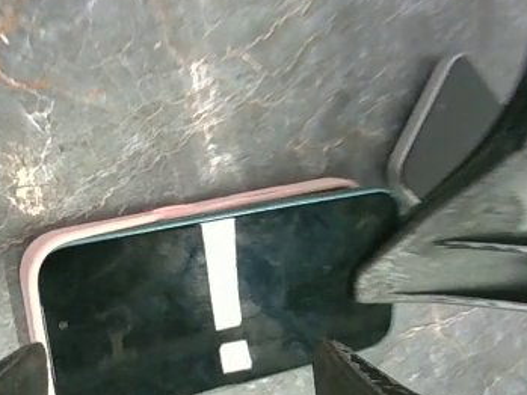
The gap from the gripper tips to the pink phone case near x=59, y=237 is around 0.07 m.
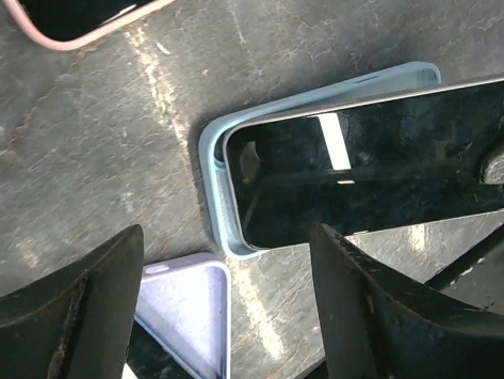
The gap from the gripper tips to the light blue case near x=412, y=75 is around 0.15 m.
